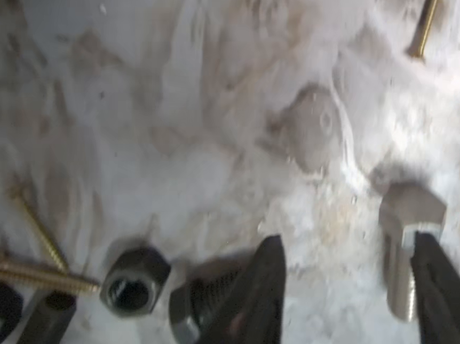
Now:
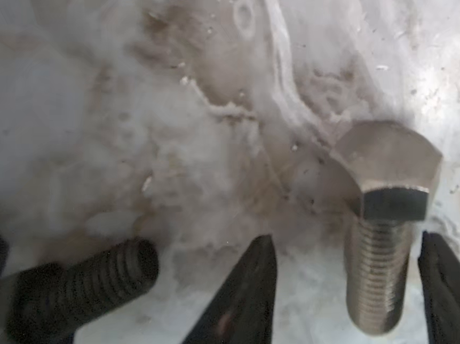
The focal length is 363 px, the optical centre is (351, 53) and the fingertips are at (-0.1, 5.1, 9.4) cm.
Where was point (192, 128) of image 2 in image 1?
[291, 189]
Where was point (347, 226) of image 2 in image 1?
[386, 250]
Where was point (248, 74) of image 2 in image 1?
[327, 155]
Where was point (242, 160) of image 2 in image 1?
[320, 208]
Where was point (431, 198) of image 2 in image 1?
[441, 231]
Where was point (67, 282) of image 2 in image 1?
[217, 289]
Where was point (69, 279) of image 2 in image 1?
[217, 288]
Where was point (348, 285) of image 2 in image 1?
[388, 290]
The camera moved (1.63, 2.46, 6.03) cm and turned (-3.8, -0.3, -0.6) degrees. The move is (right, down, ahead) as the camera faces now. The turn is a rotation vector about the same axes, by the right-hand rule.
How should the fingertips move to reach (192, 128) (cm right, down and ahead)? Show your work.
Match in image 1: (291, 189)
Lens distortion: small
Corrected for the turn = (291, 189) rotated by (3.8, 0.3, 0.6) degrees = (293, 161)
Parallax in x = 293 − 192 = 101 px
Pixels from centre = 293 − 351 = -58 px
Depth = (focal length × move right − pixels from centre × move ahead) ÷ parallax = (363 × 1.63 − (-58) × 6.03) ÷ 101 = (591.69 − (-349.74)) ÷ 101 = 941.43 ÷ 101 = 9.3 cm
Right of the camera = (x − centre x) × depth ÷ focal length = (192 − 351) × 9.3 ÷ 363 = -4.1 cm
Down from the camera = (y − centre y) × depth ÷ focal length = (128 − 53) × 9.3 ÷ 363 = 1.9 cm
From the fingertips = (right, down, depth) − fingertips = (-4.1, 1.9, 9.3) − (-0.1, 5.1, 9.4) = (-4.0, -3.2, -0.1) cm
Would closing now pinch that exact spot? no
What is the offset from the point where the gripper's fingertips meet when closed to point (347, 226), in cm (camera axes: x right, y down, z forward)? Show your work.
Match in image 1: (386, 250)
Lens distortion: small
Corrected for the turn = (386, 250) rotated by (3.8, 0.3, 0.6) degrees = (385, 220)
Parallax in x = 385 − 347 = 38 px
Pixels from centre = 385 − 351 = 34 px
Depth = (focal length × move right − pixels from centre × move ahead) ÷ parallax = (363 × 1.63 − 34 × 6.03) ÷ 38 = (591.69 − 205.02) ÷ 38 = 386.67 ÷ 38 = 10.2 cm
Right of the camera ≈ -0.1 cm
Down from the camera ≈ 4.6 cm
From the fingertips = (right, down, depth) − fingertips = (-0.1, 4.6, 10.2) − (-0.1, 5.1, 9.4) = (0.0, -0.5, 0.8) cm
Would closing now pinch that exact spot? maybe
